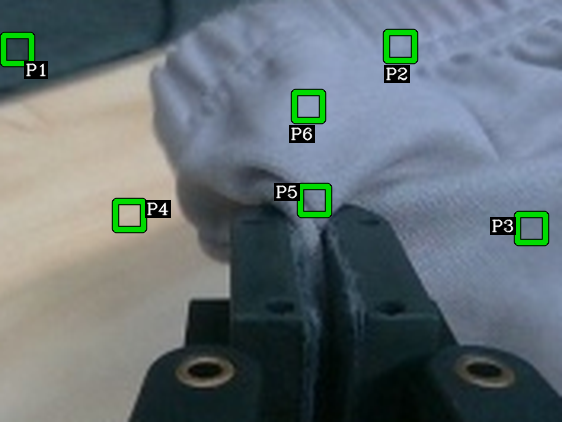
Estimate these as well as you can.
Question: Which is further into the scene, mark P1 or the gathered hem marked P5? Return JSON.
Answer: {"result": "mark P1"}

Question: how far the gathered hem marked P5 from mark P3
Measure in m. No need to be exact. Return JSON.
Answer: {"result_m": 0.04}

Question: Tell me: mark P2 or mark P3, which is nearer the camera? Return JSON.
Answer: {"result": "mark P3"}

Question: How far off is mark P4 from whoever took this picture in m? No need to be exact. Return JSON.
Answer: {"result_m": 0.32}

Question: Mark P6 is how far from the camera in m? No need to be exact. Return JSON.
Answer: {"result_m": 0.11}

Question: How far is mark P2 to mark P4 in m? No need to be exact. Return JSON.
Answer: {"result_m": 0.21}

